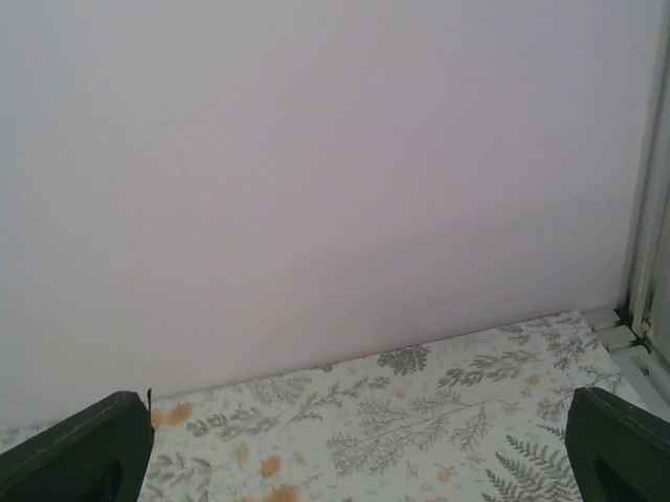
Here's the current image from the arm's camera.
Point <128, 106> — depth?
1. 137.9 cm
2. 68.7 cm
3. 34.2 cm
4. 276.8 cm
3. 34.2 cm
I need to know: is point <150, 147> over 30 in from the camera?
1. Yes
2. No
2. No
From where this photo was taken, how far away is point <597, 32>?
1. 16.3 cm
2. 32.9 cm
2. 32.9 cm
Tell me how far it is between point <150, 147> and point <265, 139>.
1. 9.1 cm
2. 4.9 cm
1. 9.1 cm
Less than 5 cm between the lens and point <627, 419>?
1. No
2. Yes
1. No
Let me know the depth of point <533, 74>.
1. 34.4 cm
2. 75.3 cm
1. 34.4 cm
